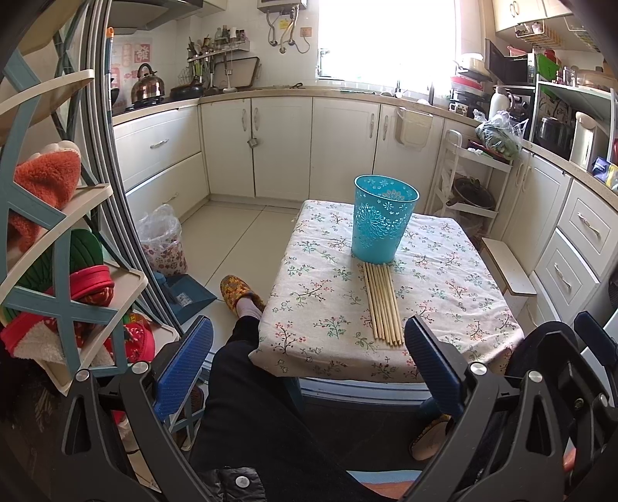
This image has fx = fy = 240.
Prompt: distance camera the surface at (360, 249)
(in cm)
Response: 50.1 cm

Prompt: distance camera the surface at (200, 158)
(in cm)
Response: 142.3 cm

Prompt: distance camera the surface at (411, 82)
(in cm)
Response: 133.4 cm

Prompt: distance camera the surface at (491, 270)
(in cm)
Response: 83.4 cm

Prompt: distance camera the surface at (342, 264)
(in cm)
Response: 49.9 cm

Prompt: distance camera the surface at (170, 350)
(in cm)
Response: 7.8 cm

